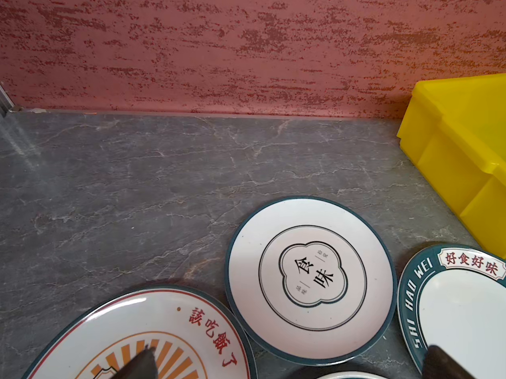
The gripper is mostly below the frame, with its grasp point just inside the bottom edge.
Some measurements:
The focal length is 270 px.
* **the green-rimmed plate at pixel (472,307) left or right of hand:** Right.
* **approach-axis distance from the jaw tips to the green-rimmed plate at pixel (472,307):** 150 mm.
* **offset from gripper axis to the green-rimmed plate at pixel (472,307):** Right: 198 mm, then down: 129 mm.
